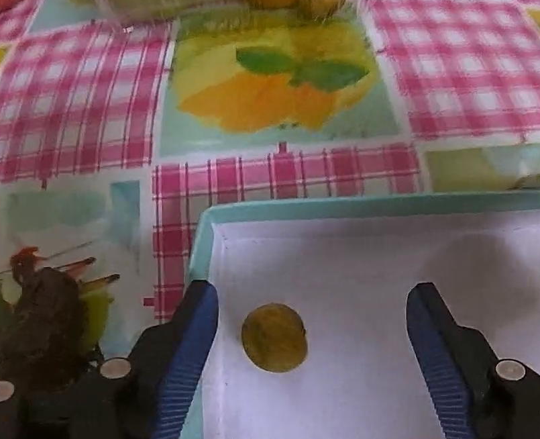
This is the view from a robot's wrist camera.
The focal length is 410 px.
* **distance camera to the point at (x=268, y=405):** 148mm
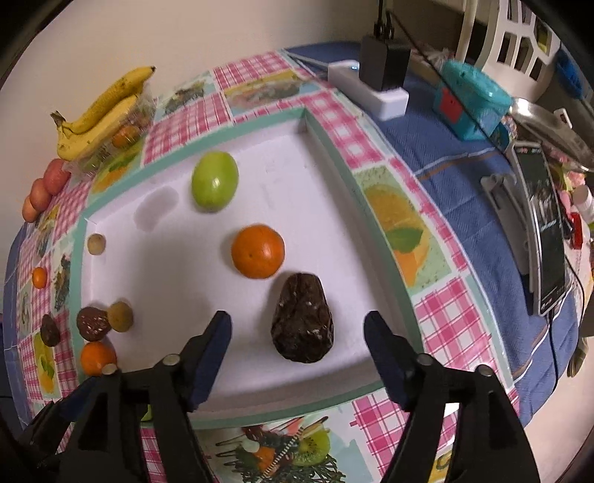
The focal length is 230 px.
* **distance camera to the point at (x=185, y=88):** 296mm
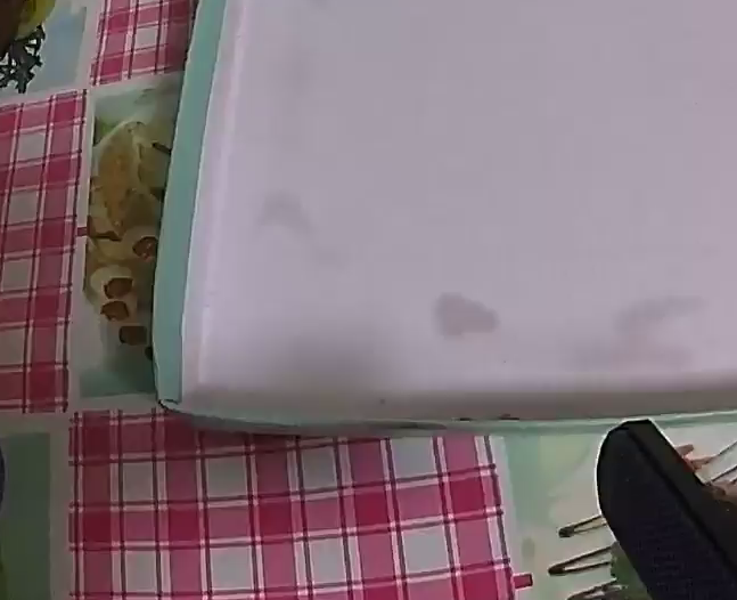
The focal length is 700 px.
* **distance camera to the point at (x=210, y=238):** 209mm
